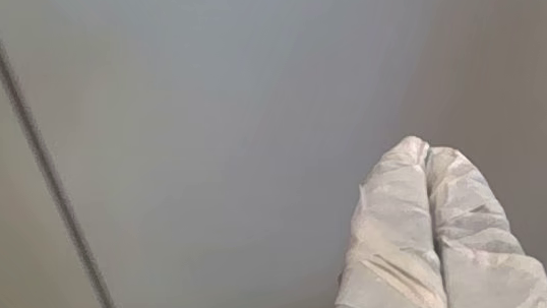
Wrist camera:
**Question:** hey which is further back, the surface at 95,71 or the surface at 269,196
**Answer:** The surface at 269,196.

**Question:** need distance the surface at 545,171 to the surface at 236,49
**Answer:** About 26.4 cm.

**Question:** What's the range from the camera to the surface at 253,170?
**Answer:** About 39.0 cm.

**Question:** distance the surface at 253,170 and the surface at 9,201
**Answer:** About 12.6 cm.

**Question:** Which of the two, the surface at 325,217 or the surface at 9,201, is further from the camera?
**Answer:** The surface at 325,217.

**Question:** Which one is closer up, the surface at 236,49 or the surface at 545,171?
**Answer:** The surface at 236,49.

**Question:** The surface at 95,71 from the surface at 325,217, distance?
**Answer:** About 17.2 cm.

